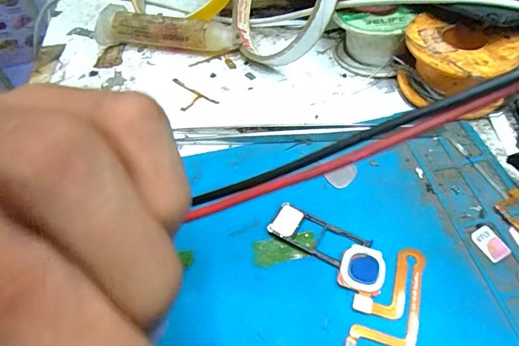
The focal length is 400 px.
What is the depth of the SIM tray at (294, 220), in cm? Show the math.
Edge pixels: (281, 205), (370, 246)
Real span ≈ 3.8 cm
Span in the image = √((370 − 281)² + (246 − 205)²) = 98 px
Distance = focal length × real span ÷ span in the image = 400 × 3.8 ÷ 98 = 15.5 cm
